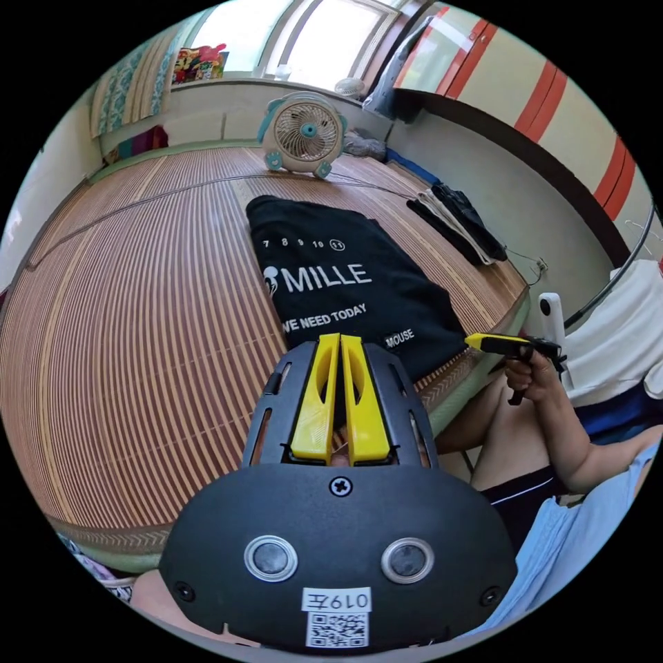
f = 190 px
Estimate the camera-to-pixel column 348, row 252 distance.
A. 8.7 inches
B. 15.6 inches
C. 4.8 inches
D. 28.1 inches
B
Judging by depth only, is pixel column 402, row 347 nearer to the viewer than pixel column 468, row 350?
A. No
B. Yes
B
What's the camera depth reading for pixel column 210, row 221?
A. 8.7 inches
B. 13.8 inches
B
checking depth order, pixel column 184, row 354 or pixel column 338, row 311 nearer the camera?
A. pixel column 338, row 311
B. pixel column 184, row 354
B
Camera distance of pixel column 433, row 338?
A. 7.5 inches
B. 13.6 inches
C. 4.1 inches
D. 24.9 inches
B
